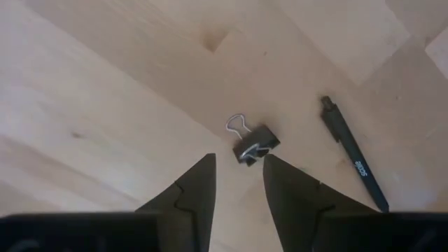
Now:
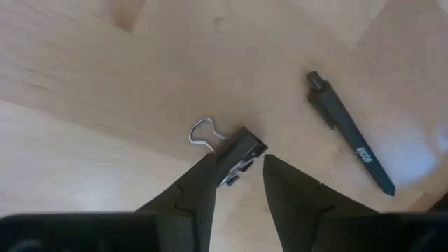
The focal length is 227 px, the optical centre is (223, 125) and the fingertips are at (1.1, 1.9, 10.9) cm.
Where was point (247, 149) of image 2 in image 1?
[266, 141]
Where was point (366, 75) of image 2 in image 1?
[371, 107]
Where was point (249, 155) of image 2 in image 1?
[266, 146]
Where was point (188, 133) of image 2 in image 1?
[226, 122]
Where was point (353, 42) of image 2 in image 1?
[361, 81]
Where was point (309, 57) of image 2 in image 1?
[325, 86]
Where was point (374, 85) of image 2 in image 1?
[375, 116]
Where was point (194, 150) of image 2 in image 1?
[228, 135]
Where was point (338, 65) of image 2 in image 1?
[347, 95]
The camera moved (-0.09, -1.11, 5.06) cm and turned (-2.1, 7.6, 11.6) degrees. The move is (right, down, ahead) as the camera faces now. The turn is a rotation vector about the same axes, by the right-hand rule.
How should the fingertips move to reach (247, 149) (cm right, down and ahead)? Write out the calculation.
In image 1: (266, 141)
Lens distortion: small
Without the rotation = (266, 141) rotated by (2.1, -7.6, -11.6) degrees = (237, 127)
Parallax in y = 127 - 149 = -22 px
Pixels from centre = 127 - 125 = 2 px
Depth = (focal length * move down - pixels from centre * move ahead) / parallax = (227 * (-1.11) - 2 * 5.06) / (-22) = (-251.97 - 10.12) / (-22) = -262.09 / (-22) = 11.9 cm
Right of the camera = (x - centre x) * depth / focal length = (247 - 223) * 11.9 / 227 = 1.3 cm
Down from the camera = (y - centre y) * depth / focal length = (149 - 125) * 11.9 / 227 = 1.3 cm
Offset = (right, down, depth) - fingertips = (1.3, 1.3, 11.9) - (1.1, 1.9, 10.9) = (0.2, -0.6, 1.0) cm
Between the fingers? maybe
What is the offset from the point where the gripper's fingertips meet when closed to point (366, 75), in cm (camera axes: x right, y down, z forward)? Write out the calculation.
In image 1: (371, 107)
Lens distortion: small
Without the rotation = (371, 107) rotated by (2.1, -7.6, -11.6) degrees = (325, 76)
Parallax in x = 325 - 366 = -41 px
Pixels from centre = 325 - 223 = 102 px
Depth = (focal length * move right - pixels from centre * move ahead) / parallax = (227 * (-0.09) - 102 * 5.06) / (-41) = (-20.43 - 516.12) / (-41) = -536.55 / (-41) = 13.1 cm
Right of the camera = (x - centre x) * depth / focal length = (366 - 223) * 13.1 / 227 = 8.3 cm
Down from the camera = (y - centre y) * depth / focal length = (75 - 125) * 13.1 / 227 = -2.9 cm
Offset = (right, down, depth) - fingertips = (8.3, -2.9, 13.1) - (1.1, 1.9, 10.9) = (7.2, -4.8, 2.2) cm
Between the fingers? no
